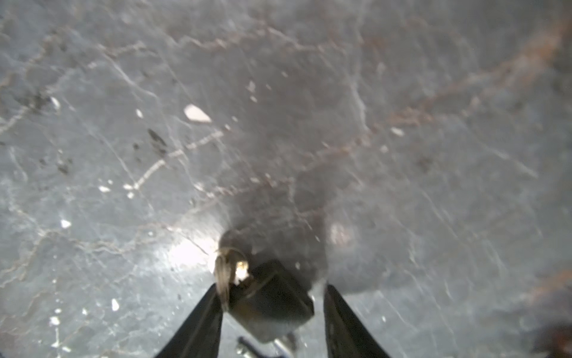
Question: whats the distance to the small black padlock from the gripper fingers
Answer: 5 mm

